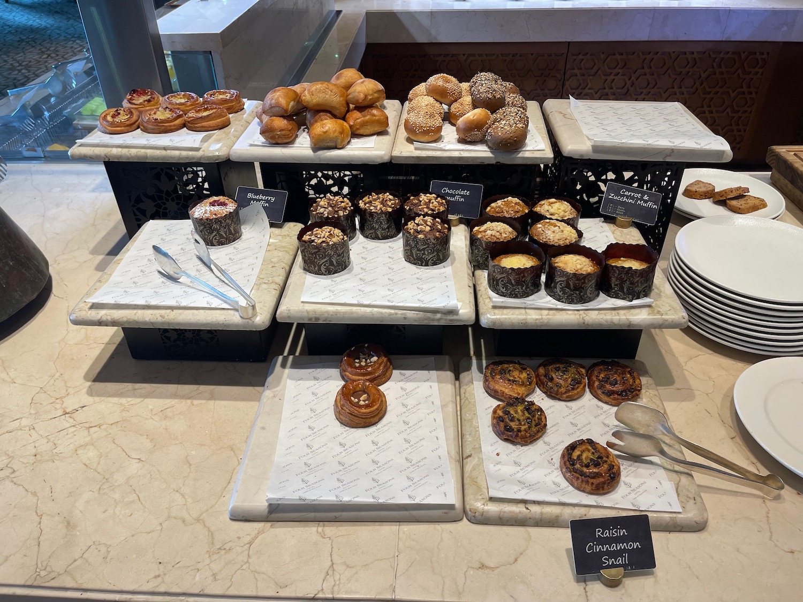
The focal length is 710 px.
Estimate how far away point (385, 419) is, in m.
0.940
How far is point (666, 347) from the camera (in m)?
1.077
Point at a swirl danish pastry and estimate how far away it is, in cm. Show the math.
Location: (360, 404)
Edges: (334, 408), (387, 401)
Size in pixels = sqrt((387 - 334)**2 + (408 - 401)**2) = 53 px
Actual size ~ 7.0 cm
Depth = focal length * actual size / size in pixels = 710 * 7.0 / 53 = 93.8 cm
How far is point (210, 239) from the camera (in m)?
1.054
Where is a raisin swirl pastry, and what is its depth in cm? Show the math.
Location: (590, 466)
Edges: (563, 450), (618, 483)
Size in pixels = sqrt((618 - 563)**2 + (483 - 450)**2) = 64 px
Actual size ~ 7.7 cm
Depth = focal length * actual size / size in pixels = 710 * 7.7 / 64 = 85.4 cm
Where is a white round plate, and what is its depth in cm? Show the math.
Location: (727, 182)
Edges: (679, 189), (785, 202)
Size in pixels = sqrt((785 - 679)**2 + (202 - 189)**2) = 107 px
Actual size ~ 19.9 cm
Depth = focal length * actual size / size in pixels = 710 * 19.9 / 107 = 132.0 cm
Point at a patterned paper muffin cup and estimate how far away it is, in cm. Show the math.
Location: (515, 274)
Edges: (500, 295), (532, 244)
Size in pixels = sqrt((532 - 500)**2 + (295 - 244)**2) = 60 px
Actual size ~ 7.8 cm
Depth = focal length * actual size / size in pixels = 710 * 7.8 / 60 = 92.3 cm
